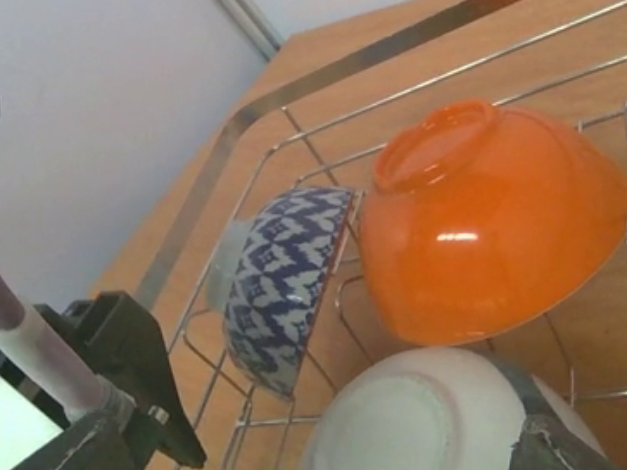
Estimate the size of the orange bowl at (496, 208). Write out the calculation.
True size ≈ 10.2 cm
Edge pixels: (368, 288), (591, 147)
Apparent size = √((591 - 368)² + (288 - 147)²) = 264 px
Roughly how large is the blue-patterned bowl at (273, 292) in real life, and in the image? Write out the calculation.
True size ≈ 8.9 cm
Edge pixels: (240, 368), (298, 189)
Apparent size = √((298 - 240)² + (368 - 189)²) = 188 px
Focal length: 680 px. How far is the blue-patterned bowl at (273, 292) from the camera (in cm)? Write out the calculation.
Depth = focal length · true size / apparent size = 680 · 8.9 / 188 = 32.2 cm
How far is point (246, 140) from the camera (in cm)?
71.5
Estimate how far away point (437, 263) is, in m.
0.24
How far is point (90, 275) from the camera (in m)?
0.77
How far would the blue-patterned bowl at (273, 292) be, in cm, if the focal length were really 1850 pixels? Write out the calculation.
Depth = focal length · true size / apparent size = 1850 · 8.9 / 188 = 87.6 cm
